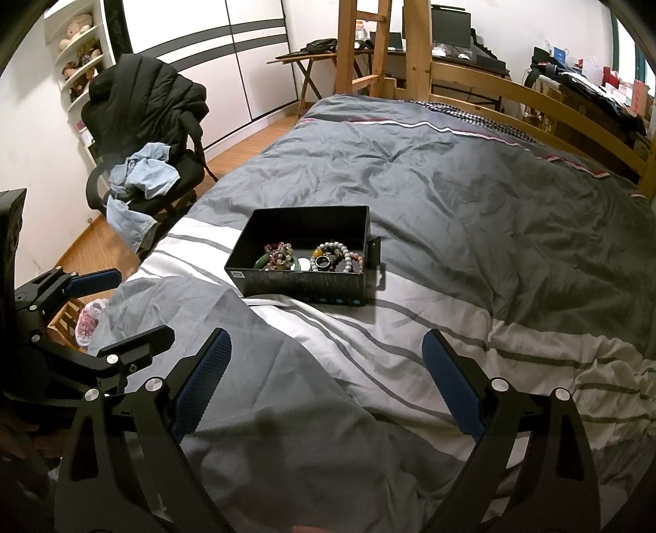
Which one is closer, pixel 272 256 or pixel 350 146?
pixel 272 256

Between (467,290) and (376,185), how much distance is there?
25.9cm

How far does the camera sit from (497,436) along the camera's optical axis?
0.140ft

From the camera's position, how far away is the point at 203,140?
1.79 metres

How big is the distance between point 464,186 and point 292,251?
1.140 feet

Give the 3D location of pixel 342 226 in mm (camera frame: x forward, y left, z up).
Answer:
(369, -22, 56)

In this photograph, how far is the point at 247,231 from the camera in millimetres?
353

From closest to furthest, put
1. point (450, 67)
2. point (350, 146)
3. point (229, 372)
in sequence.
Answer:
point (229, 372), point (350, 146), point (450, 67)

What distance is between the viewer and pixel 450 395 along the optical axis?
75mm

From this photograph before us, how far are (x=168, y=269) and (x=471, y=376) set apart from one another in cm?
45.6

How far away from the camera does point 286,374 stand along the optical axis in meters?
0.17

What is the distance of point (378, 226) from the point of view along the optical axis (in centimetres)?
38.7

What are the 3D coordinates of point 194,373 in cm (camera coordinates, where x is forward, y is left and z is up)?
(7.5, 4.7, -3.8)

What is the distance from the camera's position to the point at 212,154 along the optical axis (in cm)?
191.7

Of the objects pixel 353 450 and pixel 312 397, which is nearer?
pixel 353 450

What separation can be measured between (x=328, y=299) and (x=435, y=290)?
14.0cm

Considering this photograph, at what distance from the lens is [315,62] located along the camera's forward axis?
1917 mm

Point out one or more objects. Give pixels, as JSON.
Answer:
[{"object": "green bangle", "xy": [263, 263]}, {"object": "bead bracelet", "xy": [342, 252]}]
